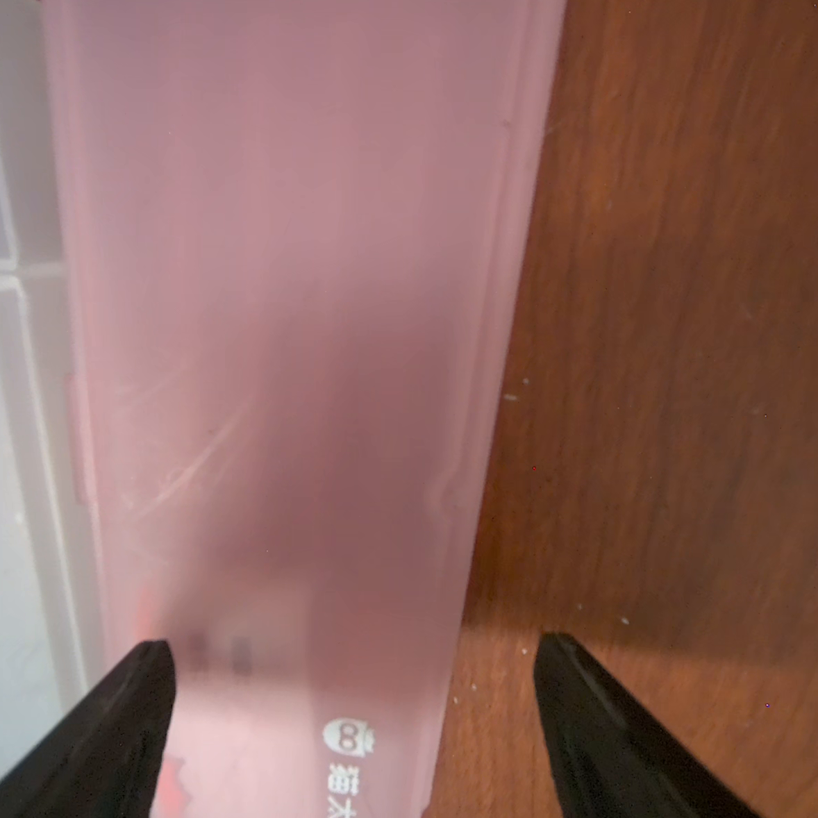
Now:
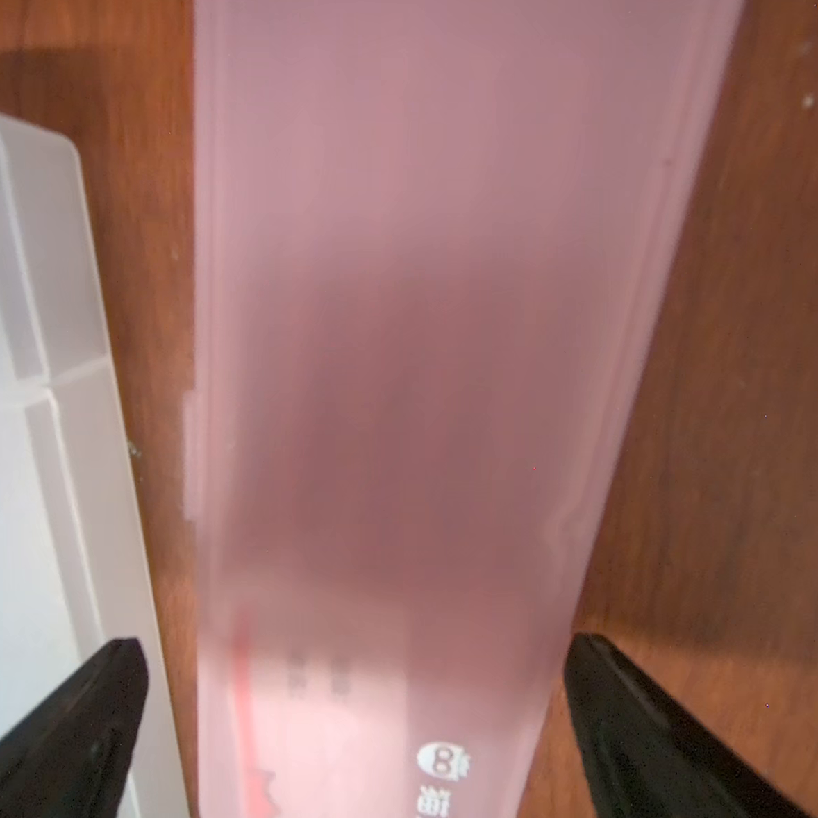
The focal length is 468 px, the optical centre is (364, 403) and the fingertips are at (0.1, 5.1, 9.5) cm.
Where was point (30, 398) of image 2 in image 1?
out of view
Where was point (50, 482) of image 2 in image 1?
[13, 382]
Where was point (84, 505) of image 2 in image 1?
[51, 413]
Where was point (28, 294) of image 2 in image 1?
out of view
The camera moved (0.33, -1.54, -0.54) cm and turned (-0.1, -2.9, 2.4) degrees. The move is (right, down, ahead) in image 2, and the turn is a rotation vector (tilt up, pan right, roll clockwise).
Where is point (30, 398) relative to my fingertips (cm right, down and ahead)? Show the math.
Same point in image 1: out of view, so can't triangulate
Depth ≈ 8.7 cm
Right of the camera = (x − centre x) × depth ÷ focal length = (30 − 364) × 8.7 ÷ 468 = -6.2 cm
Down from the camera = (y − centre y) × depth ÷ focal length = (398 − 403) × 8.7 ÷ 468 = -0.1 cm
From the fingertips = (right, down, depth) − fingertips = (-6.2, -0.1, 8.7) − (0.1, 5.1, 9.5) = (-6.3, -5.2, -0.8) cm
Is that point where the fingertips would close? no
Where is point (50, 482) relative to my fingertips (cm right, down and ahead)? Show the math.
Same point in image 1: (13, 382)
Lens distortion: small
Without the rotation = (13, 382) rotated by (0.1, 2.9, -2.4) degrees = (48, 396)
Parallax in y = 396 − 482 = -86 px
Pixels from centre = 396 − 403 = -7 px
Depth = (focal length × move down − pixels from centre × move ahead) ÷ parallax = (468 × (-1.54) − (-7) × (-0.54)) ÷ (-86) = (-720.72 − 3.78) ÷ (-86) = -724.5 ÷ (-86) = 8.4 cm
Right of the camera = (x − centre x) × depth ÷ focal length = (50 − 364) × 8.4 ÷ 468 = -5.6 cm
Down from the camera = (y − centre y) × depth ÷ focal length = (482 − 403) × 8.4 ÷ 468 = 1.4 cm
From the fingertips = (right, down, depth) − fingertips = (-5.6, 1.4, 8.4) − (0.1, 5.1, 9.5) = (-5.7, -3.7, -1.1) cm
Is that point where the fingertips would close? no
